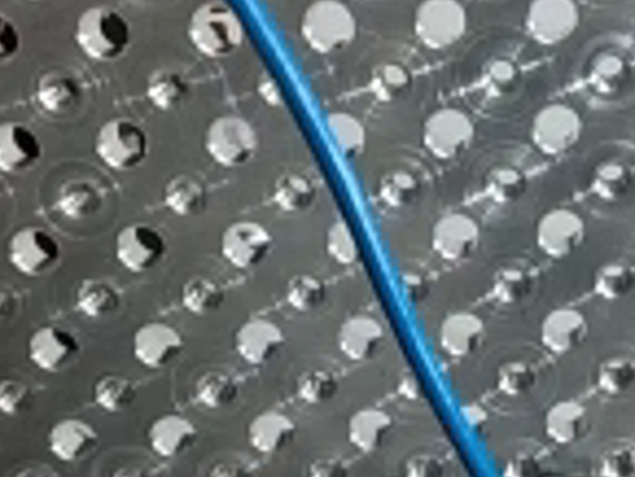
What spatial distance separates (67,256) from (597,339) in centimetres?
10.7

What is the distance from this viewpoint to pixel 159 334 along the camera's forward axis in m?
0.28

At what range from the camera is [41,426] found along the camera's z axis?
0.28 m

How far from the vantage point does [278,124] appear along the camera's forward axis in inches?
10.20

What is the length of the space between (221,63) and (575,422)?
0.10 m

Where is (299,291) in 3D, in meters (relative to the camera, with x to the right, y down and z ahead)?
(-0.004, 0.011, 0.269)

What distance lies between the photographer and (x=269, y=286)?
269 millimetres

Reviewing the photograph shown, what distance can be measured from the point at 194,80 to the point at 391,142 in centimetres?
3.8

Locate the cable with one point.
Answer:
(348, 194)

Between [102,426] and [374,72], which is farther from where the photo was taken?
[102,426]

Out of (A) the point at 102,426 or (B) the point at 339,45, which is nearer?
(B) the point at 339,45

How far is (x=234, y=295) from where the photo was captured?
0.27 meters

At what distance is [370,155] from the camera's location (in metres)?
0.26

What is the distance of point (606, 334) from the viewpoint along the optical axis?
0.27 metres

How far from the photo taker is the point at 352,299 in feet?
0.88

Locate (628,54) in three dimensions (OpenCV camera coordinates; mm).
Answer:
(59, -35, 248)
